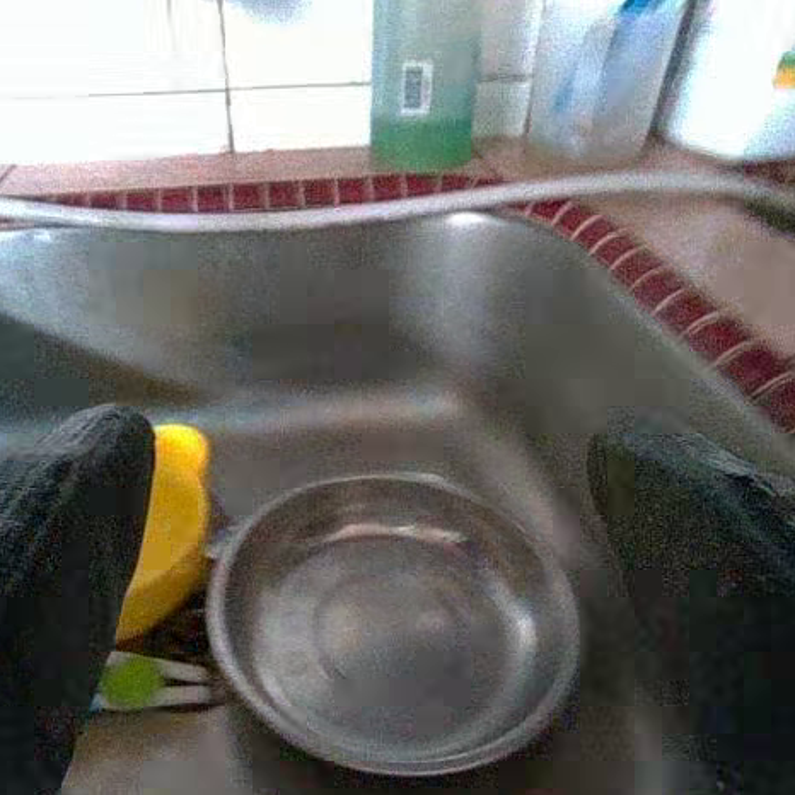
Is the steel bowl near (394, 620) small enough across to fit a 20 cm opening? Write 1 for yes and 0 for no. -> 1
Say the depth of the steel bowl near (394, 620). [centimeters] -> about 31.4 cm
